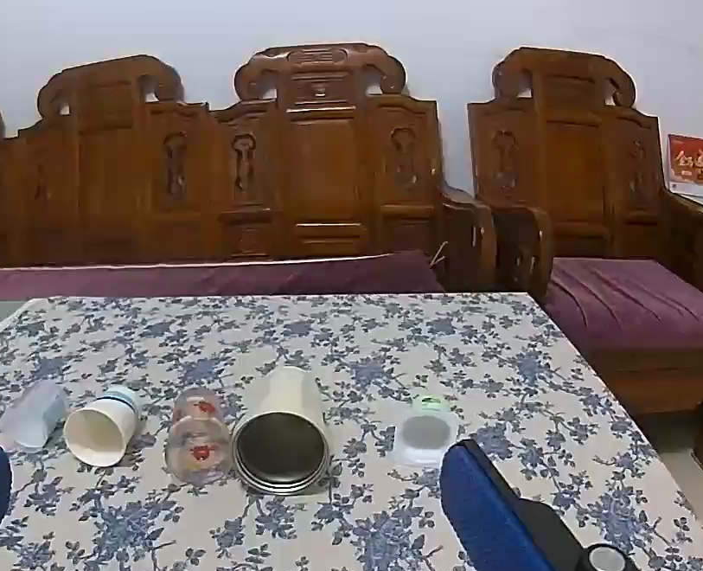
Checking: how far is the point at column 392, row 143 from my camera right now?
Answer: approximately 1586 mm
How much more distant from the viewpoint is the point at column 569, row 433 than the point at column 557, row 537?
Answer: approximately 487 mm
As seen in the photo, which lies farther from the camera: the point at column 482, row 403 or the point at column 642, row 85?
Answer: the point at column 642, row 85
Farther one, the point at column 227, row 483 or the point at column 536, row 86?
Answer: the point at column 536, row 86
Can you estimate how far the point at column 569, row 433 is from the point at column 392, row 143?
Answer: approximately 1182 mm
